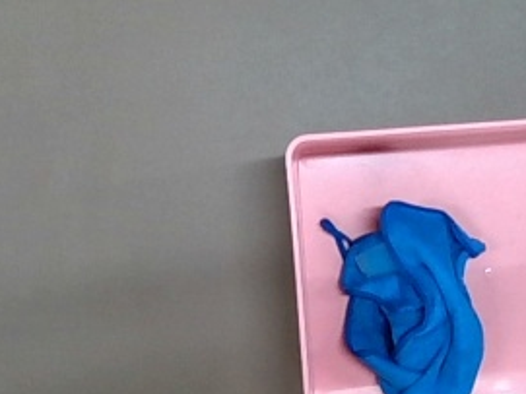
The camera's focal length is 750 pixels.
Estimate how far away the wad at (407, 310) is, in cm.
58.8
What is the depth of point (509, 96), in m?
0.595
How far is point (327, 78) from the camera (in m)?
0.594
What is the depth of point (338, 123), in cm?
60.0
